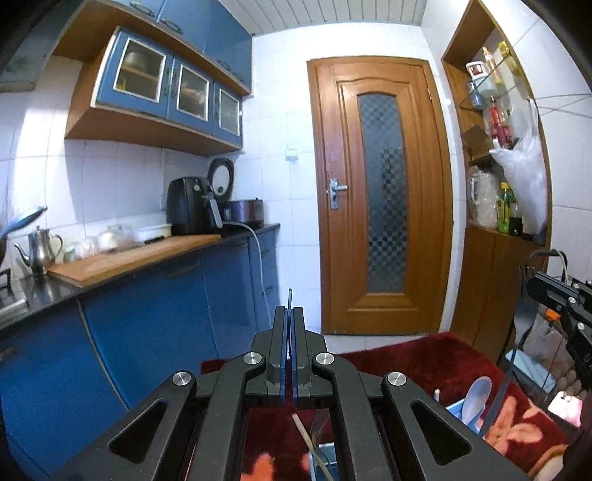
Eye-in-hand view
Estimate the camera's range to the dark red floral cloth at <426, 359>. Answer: As far as I can tell, the dark red floral cloth at <426, 359> is 0.37 meters from the camera.
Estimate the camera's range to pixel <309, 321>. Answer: The distance from the camera to pixel <309, 321> is 1.57 meters.
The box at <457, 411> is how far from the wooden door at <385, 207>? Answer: Taking depth into account, the wooden door at <385, 207> and the box at <457, 411> are 1.25 meters apart.
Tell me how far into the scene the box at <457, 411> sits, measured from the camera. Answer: From where the picture was taken, the box at <457, 411> is about 0.15 meters away.
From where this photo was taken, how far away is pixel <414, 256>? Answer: The photo places pixel <414, 256> at a depth of 1.27 meters.
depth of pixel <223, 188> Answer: The estimated depth of pixel <223, 188> from the camera is 1.40 meters.
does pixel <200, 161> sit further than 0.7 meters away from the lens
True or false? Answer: true
